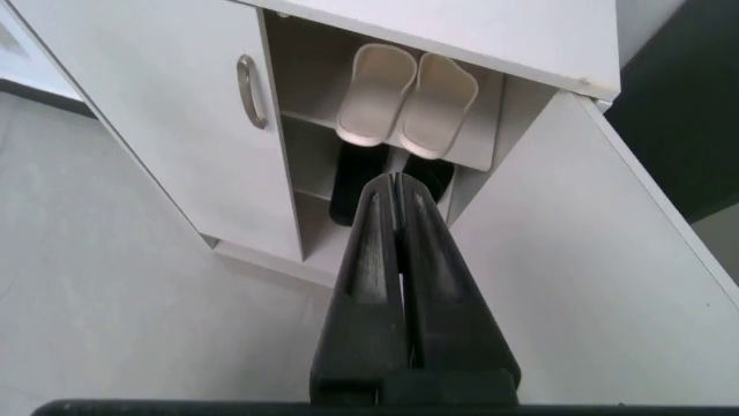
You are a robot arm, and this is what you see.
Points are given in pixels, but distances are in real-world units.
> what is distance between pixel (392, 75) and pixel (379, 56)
Somewhere around 1.3 in.
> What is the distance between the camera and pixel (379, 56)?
I'd say 20.2 in.
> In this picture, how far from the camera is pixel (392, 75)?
20.9 in.
